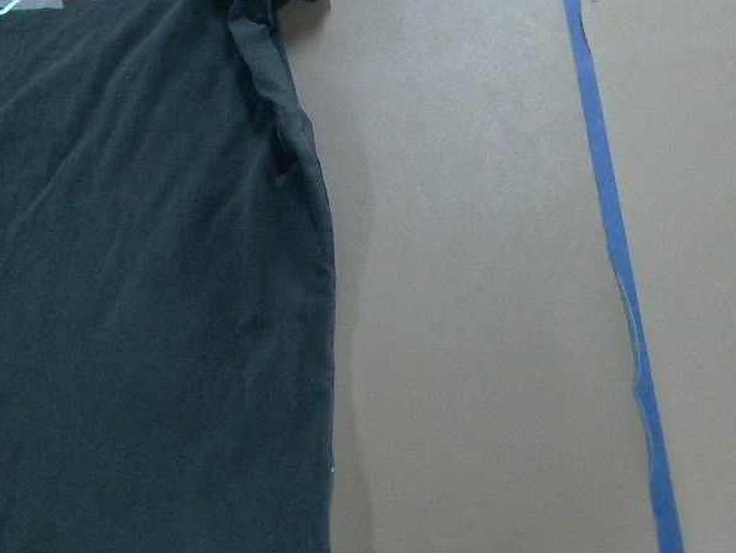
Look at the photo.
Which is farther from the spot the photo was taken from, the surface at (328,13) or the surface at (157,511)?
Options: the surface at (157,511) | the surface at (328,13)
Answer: the surface at (328,13)
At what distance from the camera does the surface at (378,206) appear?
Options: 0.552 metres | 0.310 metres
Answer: 0.310 metres
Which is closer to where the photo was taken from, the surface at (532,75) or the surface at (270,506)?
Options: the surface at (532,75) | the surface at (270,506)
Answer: the surface at (270,506)
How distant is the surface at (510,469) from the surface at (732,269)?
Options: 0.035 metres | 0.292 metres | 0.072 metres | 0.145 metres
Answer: 0.145 metres
